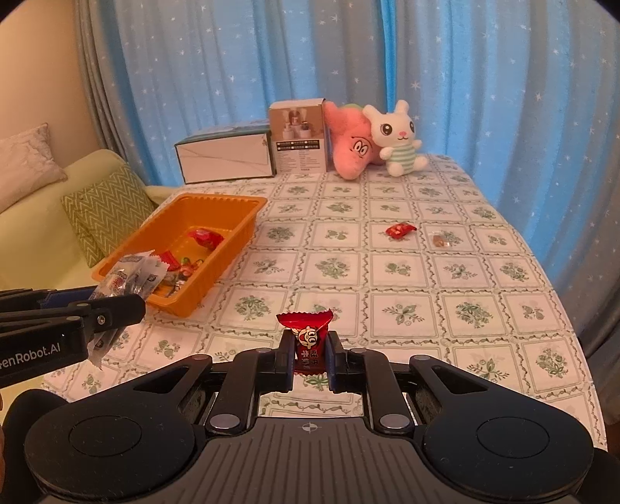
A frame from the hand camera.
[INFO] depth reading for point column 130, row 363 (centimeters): 32.4
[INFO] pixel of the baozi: not in this picture
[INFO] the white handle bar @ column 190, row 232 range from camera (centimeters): not in frame
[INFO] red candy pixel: column 306, row 339
